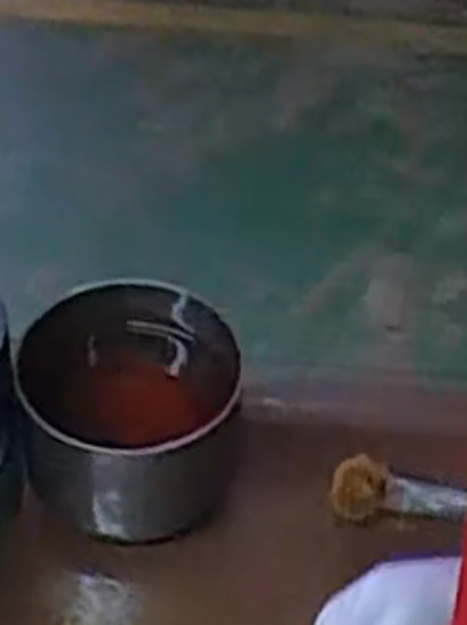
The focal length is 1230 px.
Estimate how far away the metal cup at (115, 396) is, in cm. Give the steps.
Endpoints: (128, 279), (128, 544)
True size ≈ 12.7 cm
Apparent size = 544 − 279 = 265 px
Depth = focal length × true size / apparent size = 1230 × 12.7 / 265 = 58.9 cm
